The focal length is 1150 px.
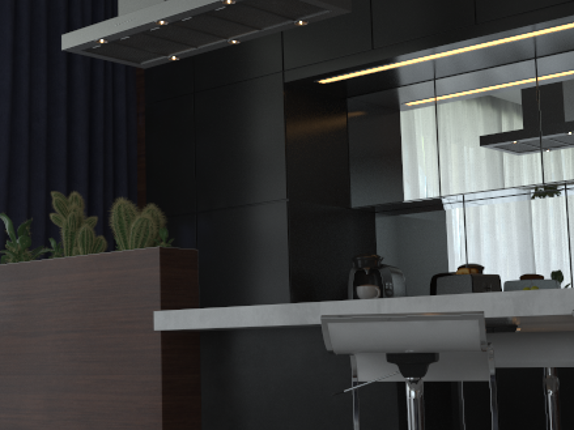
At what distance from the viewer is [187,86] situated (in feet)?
18.9

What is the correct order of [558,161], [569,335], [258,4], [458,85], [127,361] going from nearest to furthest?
[569,335] < [127,361] < [258,4] < [558,161] < [458,85]

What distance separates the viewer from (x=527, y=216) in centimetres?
529

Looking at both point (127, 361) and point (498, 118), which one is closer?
point (127, 361)

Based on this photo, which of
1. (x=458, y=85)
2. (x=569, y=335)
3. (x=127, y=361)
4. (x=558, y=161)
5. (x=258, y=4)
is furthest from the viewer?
(x=458, y=85)

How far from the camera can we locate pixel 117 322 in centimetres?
373

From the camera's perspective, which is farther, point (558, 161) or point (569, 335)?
point (558, 161)

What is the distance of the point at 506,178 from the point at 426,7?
833 mm

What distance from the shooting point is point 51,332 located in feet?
12.9

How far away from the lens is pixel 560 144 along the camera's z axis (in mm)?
5006

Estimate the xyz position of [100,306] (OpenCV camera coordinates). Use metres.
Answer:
(-0.62, 0.30, 3.79)

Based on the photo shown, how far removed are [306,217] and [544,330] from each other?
1883mm

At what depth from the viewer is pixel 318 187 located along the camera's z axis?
5.48 meters

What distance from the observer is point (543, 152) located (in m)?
5.05

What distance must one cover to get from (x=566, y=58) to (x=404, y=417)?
229 centimetres

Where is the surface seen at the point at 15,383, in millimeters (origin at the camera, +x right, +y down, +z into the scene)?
(-966, 603, 4046)

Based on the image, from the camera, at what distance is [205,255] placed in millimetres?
5588

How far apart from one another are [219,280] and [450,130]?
1.28m

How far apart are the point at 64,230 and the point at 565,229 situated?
229cm

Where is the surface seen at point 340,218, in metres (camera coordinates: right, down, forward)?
(0.25, 0.02, 5.59)

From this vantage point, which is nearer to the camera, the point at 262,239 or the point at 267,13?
the point at 267,13

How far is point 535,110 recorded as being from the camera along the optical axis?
200 inches

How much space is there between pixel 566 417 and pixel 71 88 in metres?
2.81
